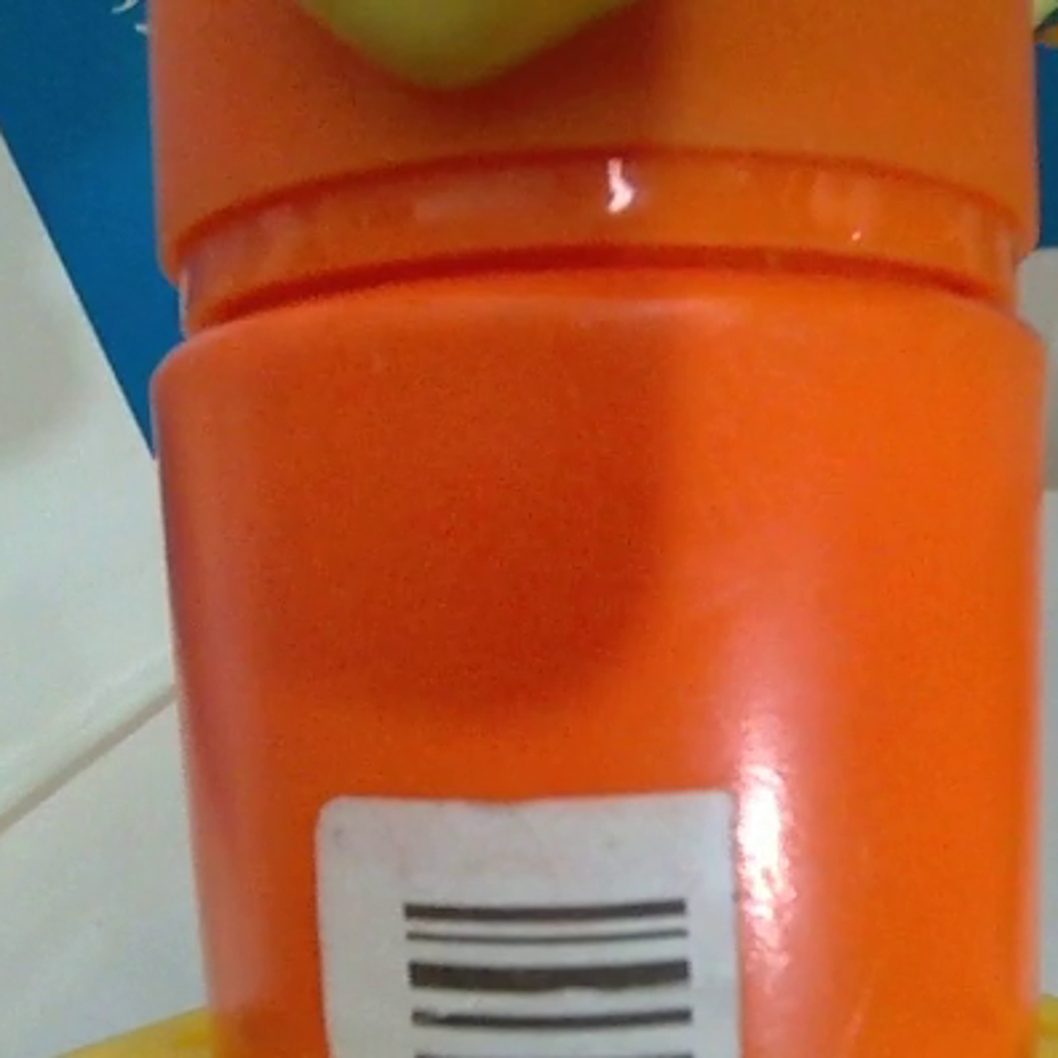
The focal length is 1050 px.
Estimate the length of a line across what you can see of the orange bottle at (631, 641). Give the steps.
Actual size ≈ 4.9 cm
Edge pixels: (177, 641), (1035, 641)
Size in the image = 1035 - 177 = 858 px
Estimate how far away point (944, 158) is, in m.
0.052
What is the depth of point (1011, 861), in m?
0.060
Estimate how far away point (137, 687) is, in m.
0.637
